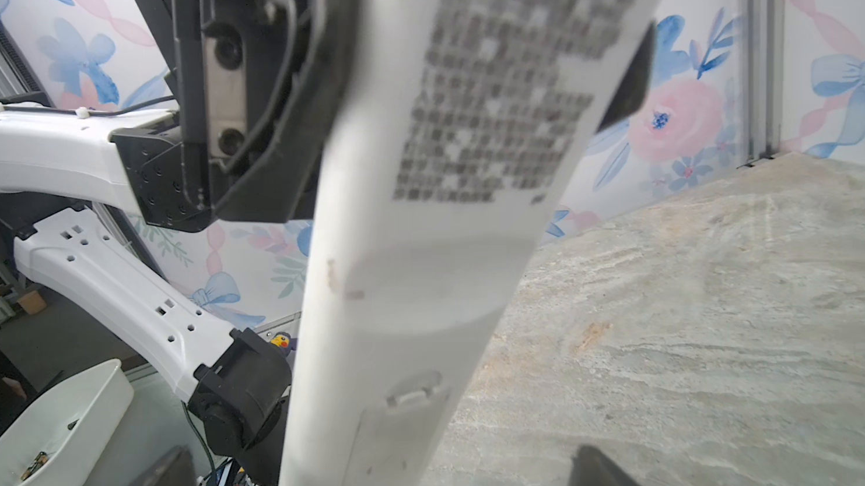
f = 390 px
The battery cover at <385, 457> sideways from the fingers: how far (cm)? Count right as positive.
0.2
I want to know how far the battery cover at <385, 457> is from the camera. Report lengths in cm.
10.8
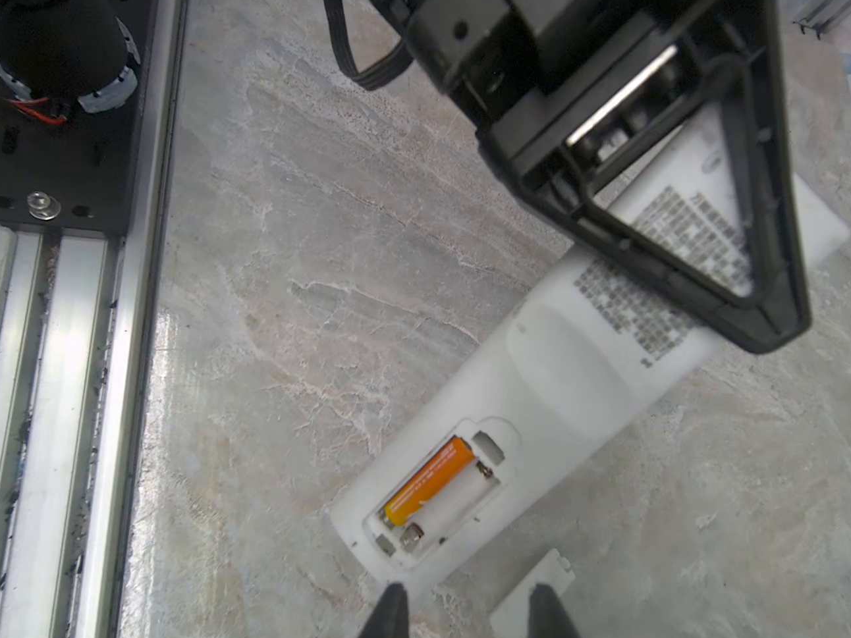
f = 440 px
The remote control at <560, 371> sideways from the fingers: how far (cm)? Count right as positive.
2.9
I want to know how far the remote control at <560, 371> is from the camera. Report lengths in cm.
13.4
